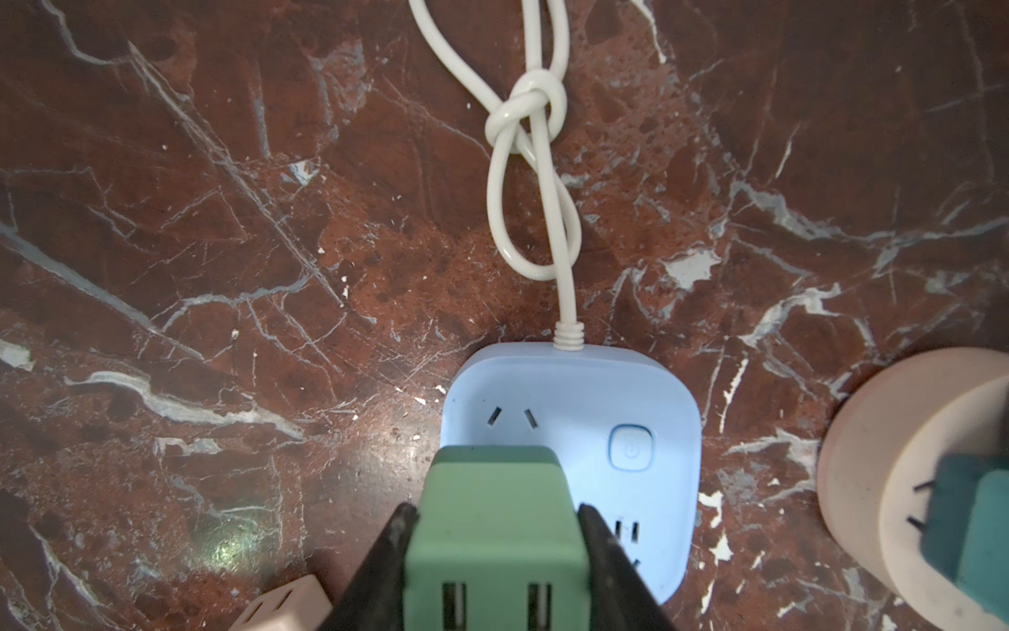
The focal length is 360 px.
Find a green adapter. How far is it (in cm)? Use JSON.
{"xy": [495, 570], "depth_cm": 7.3}
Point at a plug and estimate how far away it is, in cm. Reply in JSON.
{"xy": [292, 608], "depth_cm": 16.4}
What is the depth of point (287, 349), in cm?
16.9
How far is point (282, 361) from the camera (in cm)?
17.0
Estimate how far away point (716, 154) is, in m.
0.144
